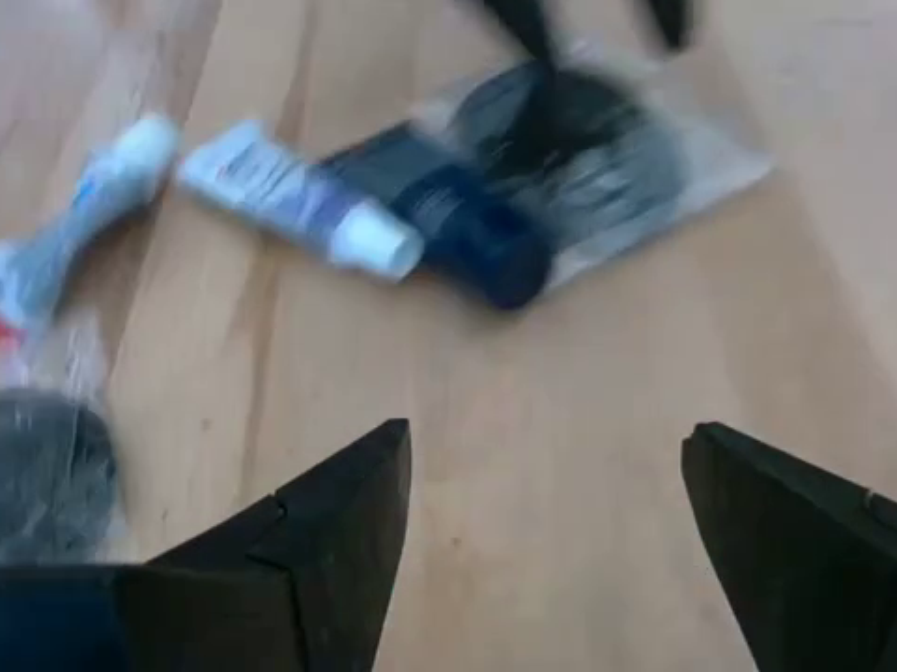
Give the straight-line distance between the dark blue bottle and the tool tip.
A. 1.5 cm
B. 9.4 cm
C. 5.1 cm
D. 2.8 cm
B
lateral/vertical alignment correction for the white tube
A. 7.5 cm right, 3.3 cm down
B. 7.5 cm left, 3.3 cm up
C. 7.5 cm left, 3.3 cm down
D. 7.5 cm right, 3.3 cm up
B
